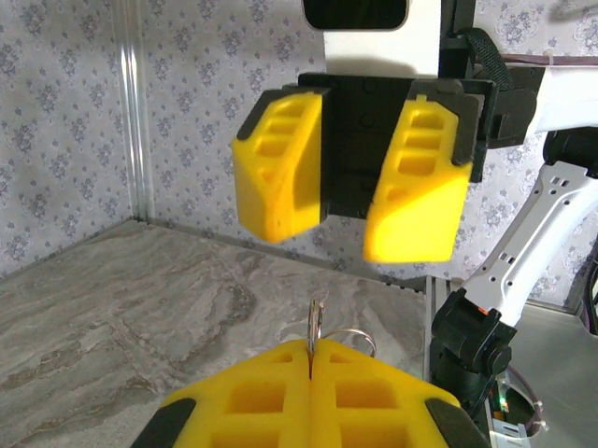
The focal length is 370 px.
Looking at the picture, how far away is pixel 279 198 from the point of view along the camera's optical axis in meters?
0.112

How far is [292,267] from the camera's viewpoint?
30.50 inches

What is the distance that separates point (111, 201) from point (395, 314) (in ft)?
2.293

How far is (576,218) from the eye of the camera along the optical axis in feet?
1.303

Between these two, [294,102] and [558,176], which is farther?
[558,176]

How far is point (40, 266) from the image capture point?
0.686 meters

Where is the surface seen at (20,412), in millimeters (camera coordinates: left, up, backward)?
(327, -216, -419)

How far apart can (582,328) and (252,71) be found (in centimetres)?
81.1

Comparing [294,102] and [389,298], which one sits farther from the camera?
[389,298]

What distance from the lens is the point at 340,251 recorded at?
33.21 inches

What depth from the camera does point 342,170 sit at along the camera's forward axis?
0.577ft

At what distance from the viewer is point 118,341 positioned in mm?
533

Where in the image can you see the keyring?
(316, 327)

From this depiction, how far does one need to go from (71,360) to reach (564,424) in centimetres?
66.1

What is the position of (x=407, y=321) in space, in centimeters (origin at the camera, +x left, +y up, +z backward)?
(-18.3, -17.1, -64.3)

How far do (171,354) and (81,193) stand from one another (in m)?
0.472

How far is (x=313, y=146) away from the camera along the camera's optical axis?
13.8cm

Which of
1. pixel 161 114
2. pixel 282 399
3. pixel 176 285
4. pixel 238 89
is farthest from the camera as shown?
pixel 161 114
